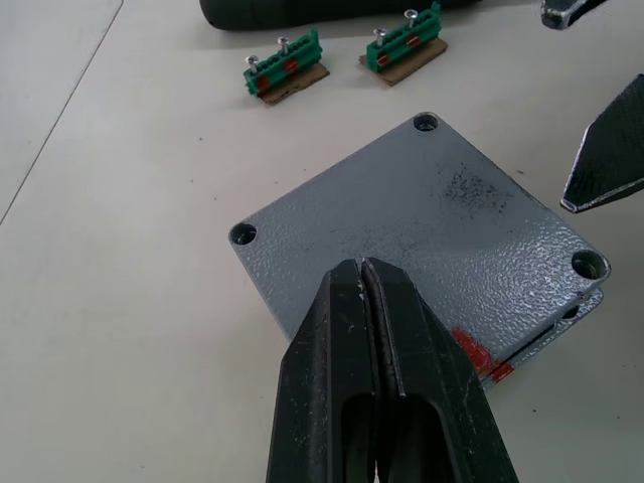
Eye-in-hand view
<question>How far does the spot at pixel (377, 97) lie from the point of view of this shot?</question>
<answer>8.6 in.</answer>
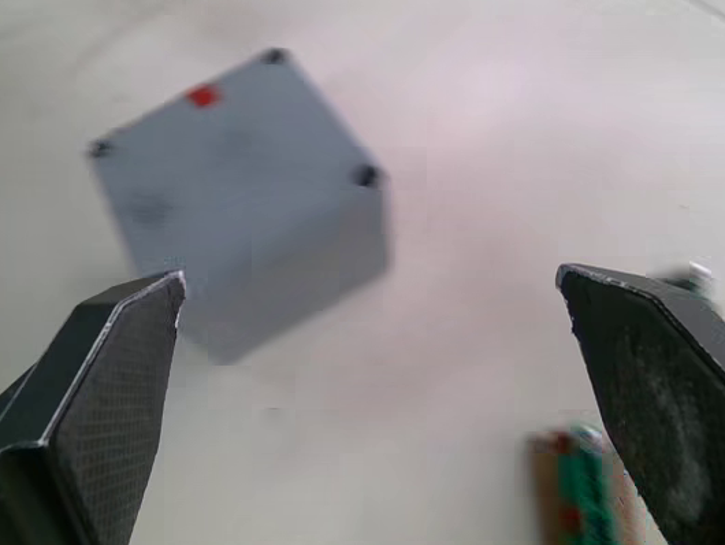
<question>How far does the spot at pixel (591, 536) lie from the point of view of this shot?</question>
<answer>6.1 in.</answer>
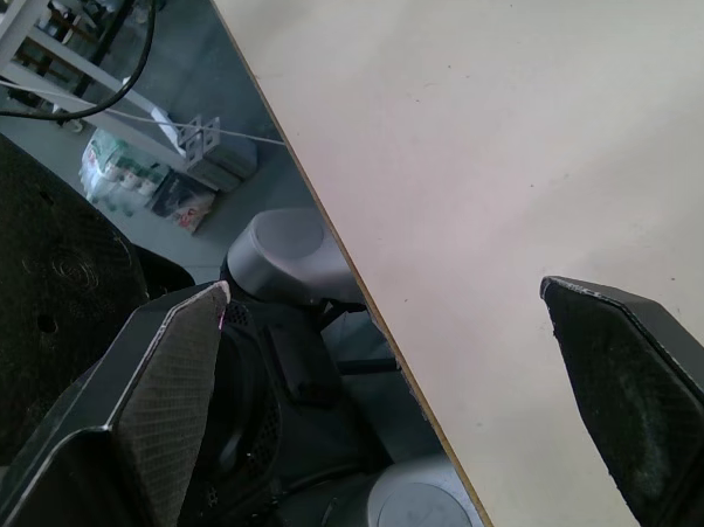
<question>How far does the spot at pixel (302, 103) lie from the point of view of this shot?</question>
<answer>9.7 in.</answer>
